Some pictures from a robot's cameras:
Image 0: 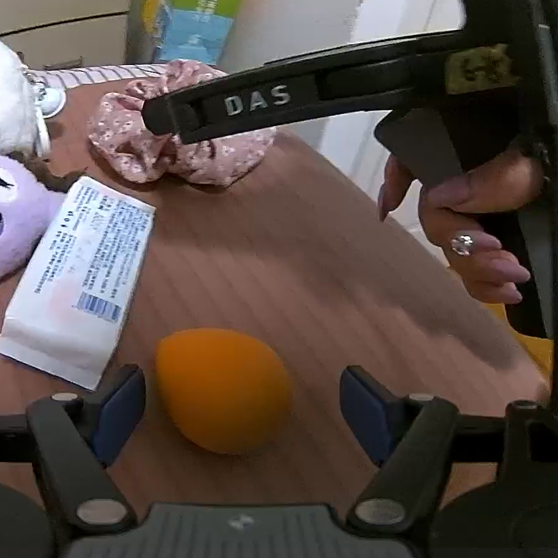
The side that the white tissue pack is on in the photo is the left.
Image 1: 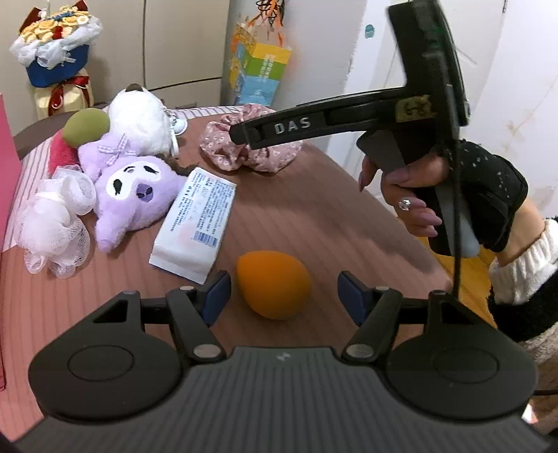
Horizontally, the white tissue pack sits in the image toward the left.
